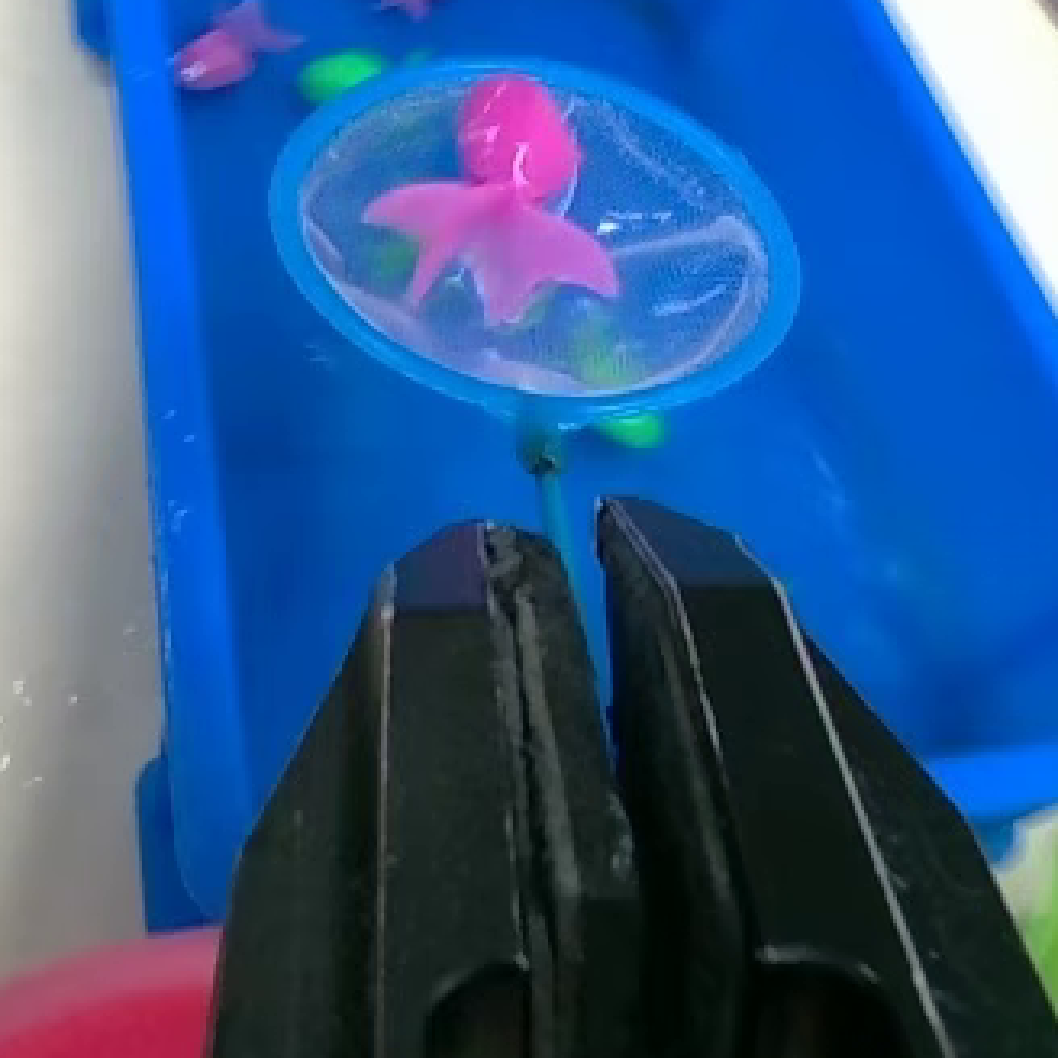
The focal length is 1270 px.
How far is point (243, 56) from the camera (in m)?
0.328
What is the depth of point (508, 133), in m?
0.195
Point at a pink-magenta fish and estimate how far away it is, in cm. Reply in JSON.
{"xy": [488, 220], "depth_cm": 19.0}
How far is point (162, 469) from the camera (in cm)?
20.4
